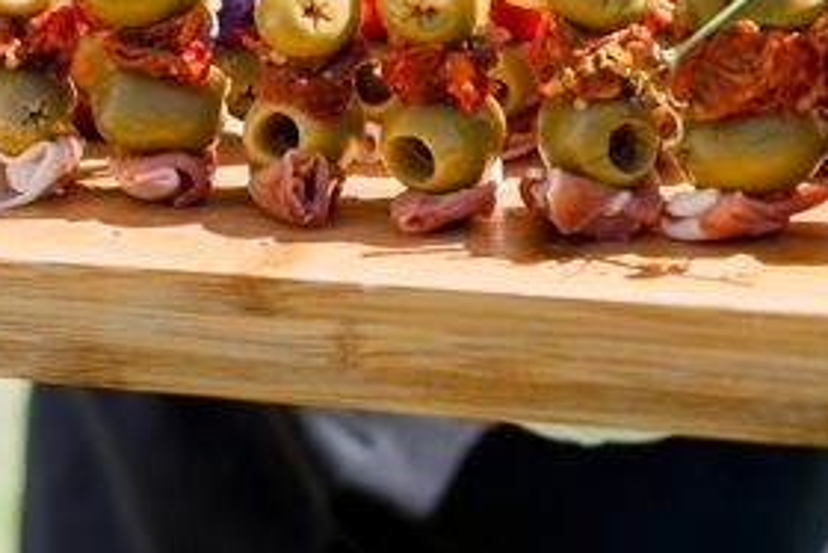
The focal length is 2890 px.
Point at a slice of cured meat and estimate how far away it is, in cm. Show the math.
Pixel: (734, 214)
Edges: (663, 220), (820, 199)
Span in the image = √((820 − 663)² + (220 − 199)²) = 158 px
True span ≈ 3.3 cm
Depth = focal length × true span ÷ span in the image = 2890 × 3.3 ÷ 158 = 60.4 cm
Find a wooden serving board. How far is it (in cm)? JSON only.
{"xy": [471, 320], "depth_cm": 57.9}
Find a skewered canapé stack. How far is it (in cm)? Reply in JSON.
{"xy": [598, 57], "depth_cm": 60.9}
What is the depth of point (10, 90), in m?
0.645
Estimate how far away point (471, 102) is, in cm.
61.7
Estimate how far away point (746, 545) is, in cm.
80.0
